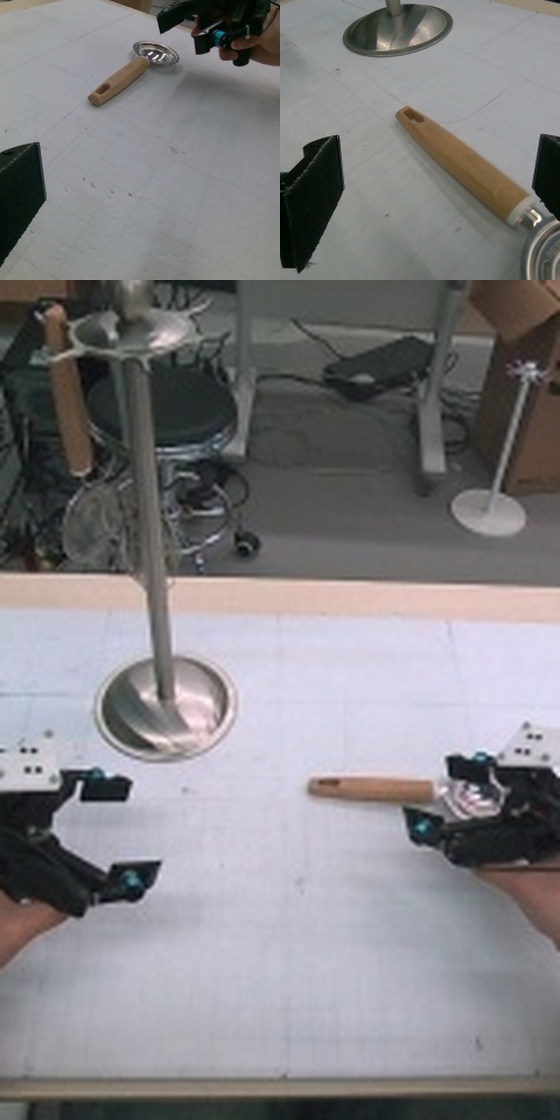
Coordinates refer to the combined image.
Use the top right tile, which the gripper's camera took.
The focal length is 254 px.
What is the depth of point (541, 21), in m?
0.293
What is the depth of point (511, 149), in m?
0.184
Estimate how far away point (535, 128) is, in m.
0.192
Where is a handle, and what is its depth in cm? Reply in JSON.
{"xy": [462, 164], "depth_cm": 15.9}
